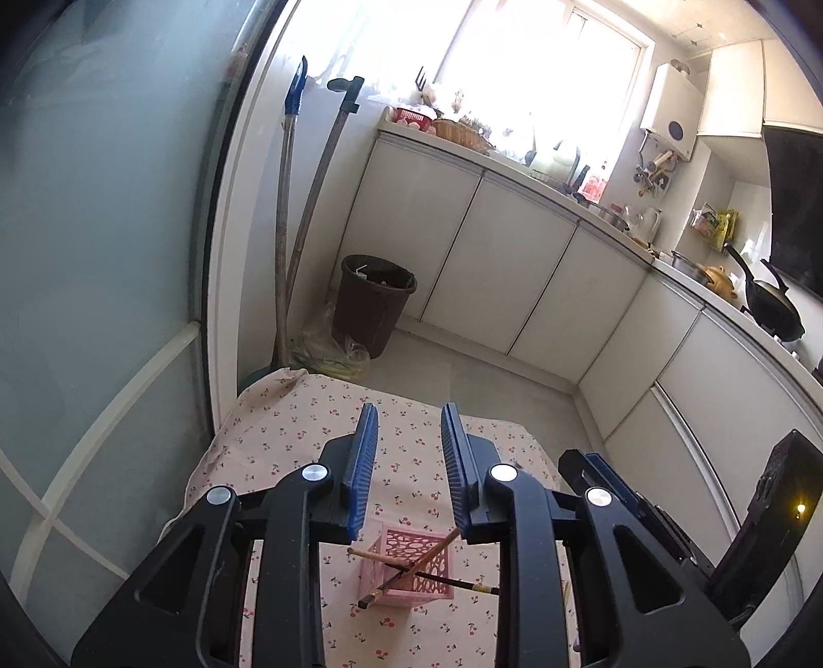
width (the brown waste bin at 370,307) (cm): 21.2
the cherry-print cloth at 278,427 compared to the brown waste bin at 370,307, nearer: cherry-print cloth
